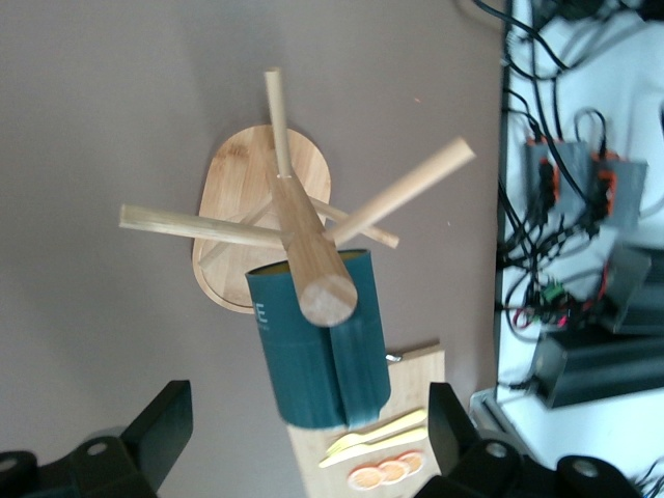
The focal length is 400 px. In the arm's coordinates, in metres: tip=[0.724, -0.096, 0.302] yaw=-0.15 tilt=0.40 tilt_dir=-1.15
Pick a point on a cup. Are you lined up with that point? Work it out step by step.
Cup: pixel (302, 363)
Spot straight below the gripper: (290, 322)
Gap right in the image ≈ 0.004 m
Gap up in the image ≈ -0.022 m
Image right, in the arm's axes = (cos(yaw), sin(yaw)) = (cos(-0.15), sin(-0.15)) = (0.989, -0.149)
Image up, in the arm's axes = (-sin(yaw), cos(yaw)) = (0.149, 0.989)
Move = gap right * image right + gap up * image up = 0.004 * (0.989, -0.149) + (-0.022) * (0.149, 0.989) = (0.001, -0.022) m
Goal = tip + move = (0.724, -0.096) + (0.001, -0.022) = (0.725, -0.118) m
Length of the move = sqrt(0.001^2 + (-0.022)^2) = 0.022 m
Lined up (within 0.02 m)? 0.022 >= 0.02, so no
